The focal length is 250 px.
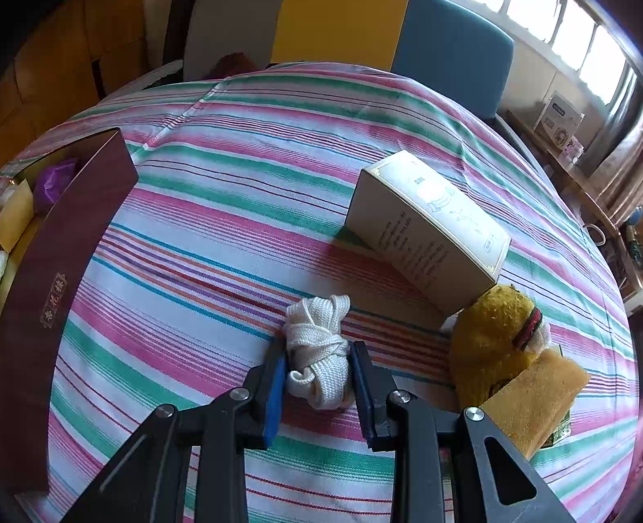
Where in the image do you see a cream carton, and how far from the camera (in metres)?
(431, 229), 0.122 metres

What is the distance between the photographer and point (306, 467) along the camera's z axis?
8.7 centimetres

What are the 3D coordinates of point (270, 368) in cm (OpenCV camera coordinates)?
(-2.0, 4.2, 9.2)

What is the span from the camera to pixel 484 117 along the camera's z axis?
58.9cm

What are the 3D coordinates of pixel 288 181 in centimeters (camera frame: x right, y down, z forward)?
(-2.6, -6.4, 19.0)

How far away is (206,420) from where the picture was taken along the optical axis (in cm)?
5.8

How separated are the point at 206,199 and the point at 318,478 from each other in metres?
0.188

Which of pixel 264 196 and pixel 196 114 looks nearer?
pixel 264 196

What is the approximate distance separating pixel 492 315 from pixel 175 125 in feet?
1.160

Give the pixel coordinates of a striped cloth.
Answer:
(223, 192)

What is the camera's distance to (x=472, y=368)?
0.349ft

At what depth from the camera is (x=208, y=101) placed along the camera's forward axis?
269 mm

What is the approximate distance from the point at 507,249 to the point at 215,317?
0.568 feet

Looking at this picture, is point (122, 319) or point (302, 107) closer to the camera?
point (122, 319)

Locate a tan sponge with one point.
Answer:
(533, 401)

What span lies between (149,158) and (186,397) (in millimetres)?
223

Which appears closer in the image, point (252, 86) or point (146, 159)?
point (146, 159)

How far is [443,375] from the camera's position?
0.402 ft

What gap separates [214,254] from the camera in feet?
0.472

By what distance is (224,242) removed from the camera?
15.0cm
